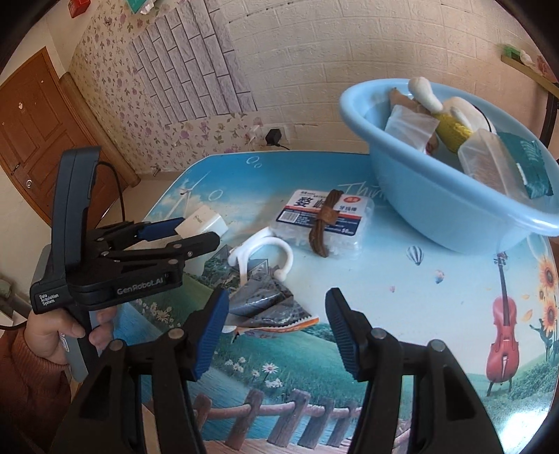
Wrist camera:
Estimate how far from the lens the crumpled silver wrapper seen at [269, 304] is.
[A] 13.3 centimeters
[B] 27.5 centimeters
A
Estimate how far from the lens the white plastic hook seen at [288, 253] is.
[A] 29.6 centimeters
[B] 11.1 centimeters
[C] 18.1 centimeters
C
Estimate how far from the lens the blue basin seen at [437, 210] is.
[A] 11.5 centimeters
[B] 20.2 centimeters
A
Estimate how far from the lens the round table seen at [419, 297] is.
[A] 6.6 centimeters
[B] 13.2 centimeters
B
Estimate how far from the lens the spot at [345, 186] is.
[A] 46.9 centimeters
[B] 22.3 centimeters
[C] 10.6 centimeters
B
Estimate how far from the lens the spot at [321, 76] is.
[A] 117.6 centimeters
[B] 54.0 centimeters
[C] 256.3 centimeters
B
